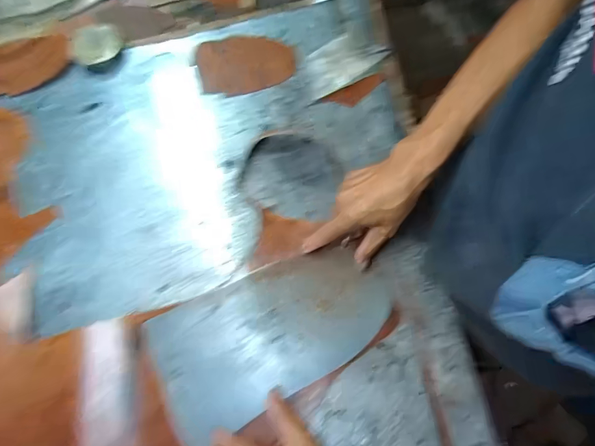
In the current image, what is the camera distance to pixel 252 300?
0.465 m

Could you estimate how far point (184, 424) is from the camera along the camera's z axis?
42.4cm

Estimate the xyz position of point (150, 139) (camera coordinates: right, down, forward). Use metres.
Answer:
(-0.217, -0.123, 0.550)

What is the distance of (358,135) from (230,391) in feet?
1.210

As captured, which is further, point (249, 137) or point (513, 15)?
point (249, 137)

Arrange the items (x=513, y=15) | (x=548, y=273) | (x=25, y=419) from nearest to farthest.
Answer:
(x=548, y=273)
(x=513, y=15)
(x=25, y=419)

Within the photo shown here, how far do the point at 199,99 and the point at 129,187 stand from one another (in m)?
0.168

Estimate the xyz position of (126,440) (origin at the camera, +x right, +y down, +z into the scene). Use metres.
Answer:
(-0.191, 0.242, 0.415)

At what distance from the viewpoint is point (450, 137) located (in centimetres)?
37.8

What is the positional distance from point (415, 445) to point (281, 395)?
0.157 meters

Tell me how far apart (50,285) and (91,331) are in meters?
0.092

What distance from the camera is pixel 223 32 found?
586 mm

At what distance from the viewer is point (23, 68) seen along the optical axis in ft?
1.939

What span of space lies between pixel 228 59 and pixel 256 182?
0.207 m

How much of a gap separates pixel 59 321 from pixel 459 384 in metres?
0.492

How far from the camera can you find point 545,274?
9.61 inches

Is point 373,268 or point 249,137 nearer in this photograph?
point 373,268

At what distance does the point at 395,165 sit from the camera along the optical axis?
0.400 metres

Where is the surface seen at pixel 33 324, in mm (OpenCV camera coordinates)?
(-332, 127, 468)

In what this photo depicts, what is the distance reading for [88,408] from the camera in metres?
0.425

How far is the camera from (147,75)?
0.573 m

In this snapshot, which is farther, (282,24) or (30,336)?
(282,24)

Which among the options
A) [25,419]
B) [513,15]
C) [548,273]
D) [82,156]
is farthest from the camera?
[82,156]
